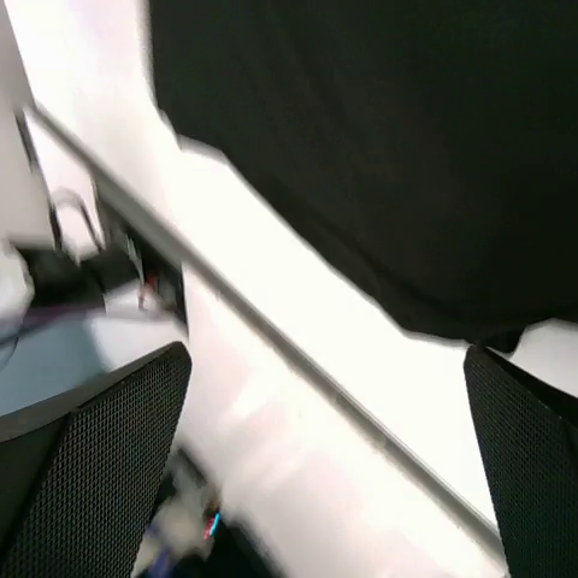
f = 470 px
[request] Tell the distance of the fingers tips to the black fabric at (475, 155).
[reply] 110 mm
